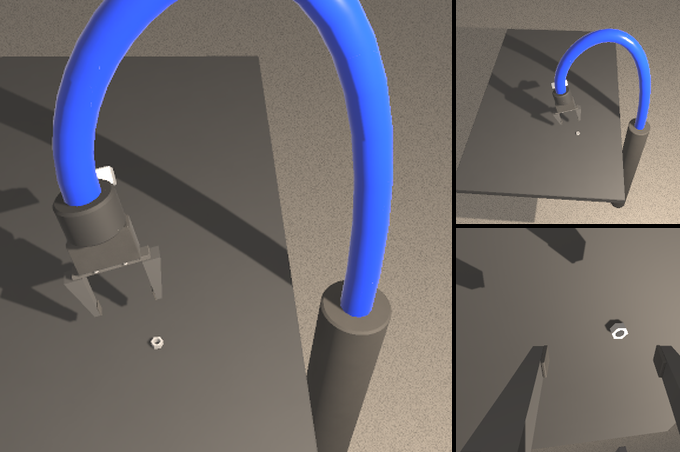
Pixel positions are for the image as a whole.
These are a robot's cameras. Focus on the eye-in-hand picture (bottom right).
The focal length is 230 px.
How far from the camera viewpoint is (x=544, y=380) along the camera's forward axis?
0.800 ft

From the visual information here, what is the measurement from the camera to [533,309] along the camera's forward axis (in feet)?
0.56

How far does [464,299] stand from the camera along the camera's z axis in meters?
0.16

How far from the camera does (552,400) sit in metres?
0.28

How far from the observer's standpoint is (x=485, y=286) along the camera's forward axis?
15.1cm

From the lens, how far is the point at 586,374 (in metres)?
0.25

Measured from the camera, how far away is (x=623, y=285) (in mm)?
165

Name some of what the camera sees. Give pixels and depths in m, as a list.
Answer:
- nut (620,333): 0.200 m

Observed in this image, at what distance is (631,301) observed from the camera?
178 millimetres

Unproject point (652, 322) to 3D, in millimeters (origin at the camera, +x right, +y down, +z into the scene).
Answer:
(76, -15, 200)

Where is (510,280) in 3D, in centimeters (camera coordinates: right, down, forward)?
(-3.7, -3.9, 15.0)
